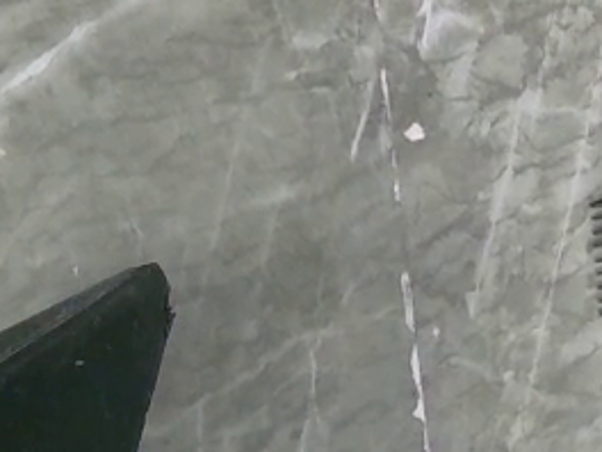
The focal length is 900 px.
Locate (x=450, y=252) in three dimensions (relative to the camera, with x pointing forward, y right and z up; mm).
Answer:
(276, 47, -8)

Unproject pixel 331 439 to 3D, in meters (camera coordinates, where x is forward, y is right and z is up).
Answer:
(0.261, 0.009, -0.061)

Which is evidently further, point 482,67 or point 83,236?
point 482,67

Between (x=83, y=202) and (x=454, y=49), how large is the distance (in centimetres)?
12.0

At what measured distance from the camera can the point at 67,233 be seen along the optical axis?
0.235 metres

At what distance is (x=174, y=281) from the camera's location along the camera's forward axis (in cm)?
24.4

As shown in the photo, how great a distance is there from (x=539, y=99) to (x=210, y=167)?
0.114m

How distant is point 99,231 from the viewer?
238 millimetres

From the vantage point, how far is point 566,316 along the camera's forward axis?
294 millimetres

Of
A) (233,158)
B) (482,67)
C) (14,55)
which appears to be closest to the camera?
(14,55)

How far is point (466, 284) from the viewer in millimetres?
279

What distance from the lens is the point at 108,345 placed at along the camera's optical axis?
0.133 metres

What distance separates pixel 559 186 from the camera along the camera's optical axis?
0.292 meters

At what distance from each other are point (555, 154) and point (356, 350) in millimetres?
95

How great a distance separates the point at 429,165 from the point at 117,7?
3.95 inches

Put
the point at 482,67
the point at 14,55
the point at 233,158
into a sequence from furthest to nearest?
1. the point at 482,67
2. the point at 233,158
3. the point at 14,55

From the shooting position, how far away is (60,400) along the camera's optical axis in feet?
0.386

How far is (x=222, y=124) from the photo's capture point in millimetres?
249

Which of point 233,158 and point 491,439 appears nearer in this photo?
point 233,158

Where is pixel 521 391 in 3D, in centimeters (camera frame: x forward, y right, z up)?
(28.6, 7.2, -5.4)

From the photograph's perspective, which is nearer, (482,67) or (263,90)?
(263,90)

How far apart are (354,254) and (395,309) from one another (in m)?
0.021

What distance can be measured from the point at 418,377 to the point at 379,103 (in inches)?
3.30
